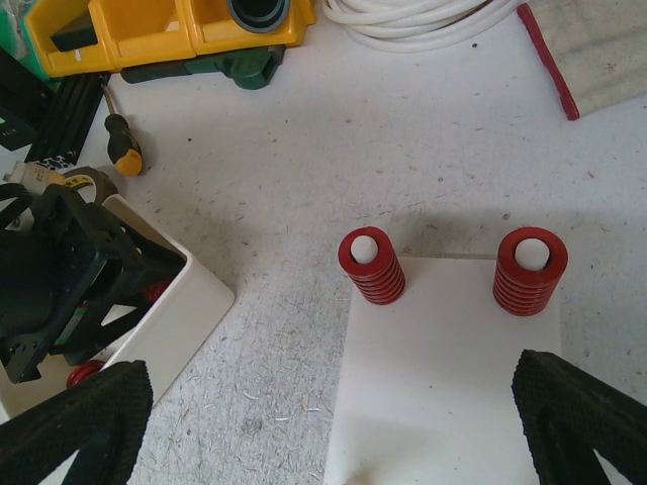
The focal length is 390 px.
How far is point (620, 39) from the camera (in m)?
0.282
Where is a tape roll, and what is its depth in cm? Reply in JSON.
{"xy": [84, 177], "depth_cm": 40.9}
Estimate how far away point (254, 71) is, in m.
0.389
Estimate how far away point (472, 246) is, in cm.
26.1
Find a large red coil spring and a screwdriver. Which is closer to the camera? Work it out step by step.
Large red coil spring: at (380, 282), depth ≈ 21.8 cm
Screwdriver: at (124, 151), depth ≈ 38.9 cm
Depths: 21.8 < 38.9
Closer: large red coil spring
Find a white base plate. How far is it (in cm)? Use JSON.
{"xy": [426, 409], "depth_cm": 21.7}
